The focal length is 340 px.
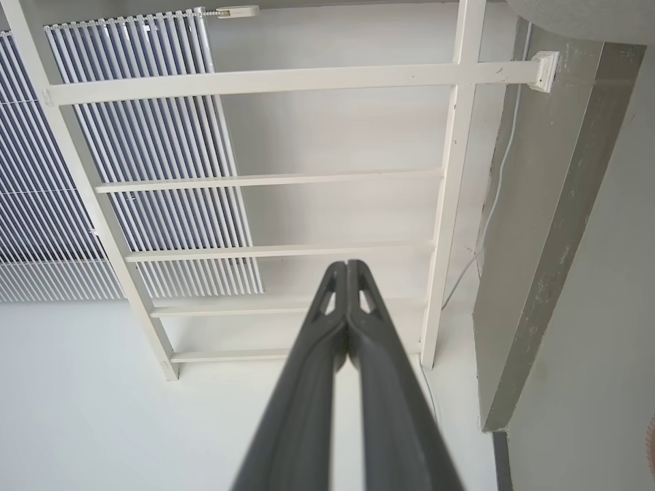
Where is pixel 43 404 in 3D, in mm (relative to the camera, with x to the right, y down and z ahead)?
(-964, 540, 1113)

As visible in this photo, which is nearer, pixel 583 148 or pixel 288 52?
pixel 583 148

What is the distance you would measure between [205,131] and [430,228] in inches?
28.63

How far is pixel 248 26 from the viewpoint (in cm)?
82.1

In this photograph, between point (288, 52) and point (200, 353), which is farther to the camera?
point (200, 353)

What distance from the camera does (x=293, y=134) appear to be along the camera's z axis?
0.955m

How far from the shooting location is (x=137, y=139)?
78.4cm

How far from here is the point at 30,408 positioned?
3.647ft

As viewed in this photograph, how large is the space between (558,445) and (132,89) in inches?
48.33

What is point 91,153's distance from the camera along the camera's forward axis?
79.4 centimetres

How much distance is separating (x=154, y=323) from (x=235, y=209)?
0.460 metres

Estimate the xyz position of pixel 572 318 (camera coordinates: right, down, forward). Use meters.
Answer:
(0.529, 0.159, 0.698)

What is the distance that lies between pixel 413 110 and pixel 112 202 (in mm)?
834

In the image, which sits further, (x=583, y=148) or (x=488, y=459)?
(x=488, y=459)

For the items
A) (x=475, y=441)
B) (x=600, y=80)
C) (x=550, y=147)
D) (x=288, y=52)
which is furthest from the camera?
(x=475, y=441)

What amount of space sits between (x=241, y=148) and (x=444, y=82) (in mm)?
585

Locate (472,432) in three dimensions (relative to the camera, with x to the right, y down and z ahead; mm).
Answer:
(457, 592, 1032)

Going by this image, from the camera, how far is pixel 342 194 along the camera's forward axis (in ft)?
3.431

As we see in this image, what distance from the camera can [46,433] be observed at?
3.557 feet

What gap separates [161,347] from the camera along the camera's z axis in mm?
1047

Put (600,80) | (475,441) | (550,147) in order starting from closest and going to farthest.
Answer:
(600,80)
(550,147)
(475,441)

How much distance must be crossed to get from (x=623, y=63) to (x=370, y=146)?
58.3 cm

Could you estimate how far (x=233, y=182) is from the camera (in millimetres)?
769
